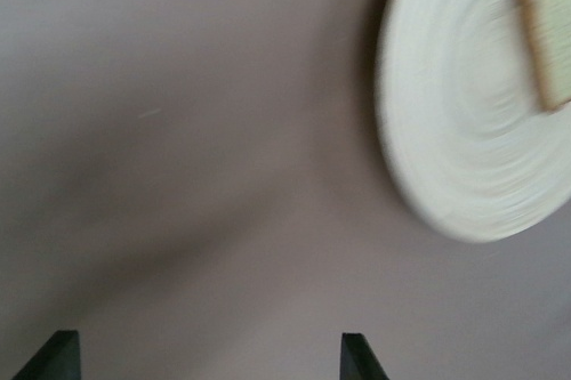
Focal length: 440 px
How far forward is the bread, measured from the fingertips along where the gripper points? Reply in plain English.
Close to 20.3 centimetres.
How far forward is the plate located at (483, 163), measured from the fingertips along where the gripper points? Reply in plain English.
Close to 23.5 centimetres.
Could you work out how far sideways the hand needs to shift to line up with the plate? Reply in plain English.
It's 22.8 centimetres to the right.
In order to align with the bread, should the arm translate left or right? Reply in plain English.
The bread? right.
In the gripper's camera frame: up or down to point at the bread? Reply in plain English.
Camera frame says up.
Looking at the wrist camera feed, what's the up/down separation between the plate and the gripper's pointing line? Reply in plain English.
Approximately 5.2 centimetres up.
